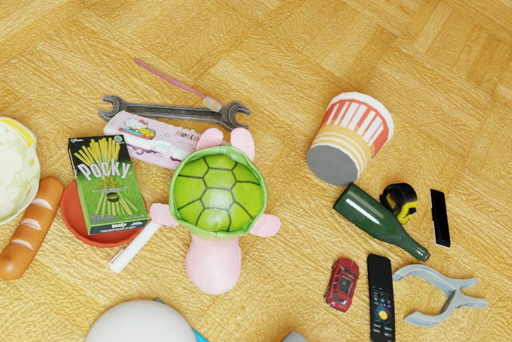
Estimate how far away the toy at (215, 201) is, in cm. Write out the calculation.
Opposite edges: (243, 128), (208, 294)
Physical size ≈ 23.8 cm
Size in pixels = √((243 − 208)² + (294 − 128)²) = 170 px
Focal length ≈ 580 px
Depth = focal length × physical size ÷ size in pixels = 580 × 23.8 ÷ 170 = 81.2 cm
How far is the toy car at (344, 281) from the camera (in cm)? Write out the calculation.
Opposite edges: (349, 258), (335, 309)
Physical size ≈ 8.0 cm
Size in pixels = √((349 − 335)² + (309 − 258)²) = 53 px
Depth = focal length × physical size ÷ size in pixels = 580 × 8.0 ÷ 53 = 87.5 cm
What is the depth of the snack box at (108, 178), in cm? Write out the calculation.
Opposite edges: (96, 136), (119, 231)
Physical size ≈ 13.7 cm
Size in pixels = √((119 − 96)² + (231 − 136)²) = 98 px
Depth = focal length × physical size ÷ size in pixels = 580 × 13.7 ÷ 98 = 81.1 cm
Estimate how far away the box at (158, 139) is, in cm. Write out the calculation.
Opposite edges: (105, 126), (194, 151)
Physical size ≈ 14.5 cm
Size in pixels = √((194 − 105)² + (151 − 126)²) = 92 px
Depth = focal length × physical size ÷ size in pixels = 580 × 14.5 ÷ 92 = 91.4 cm
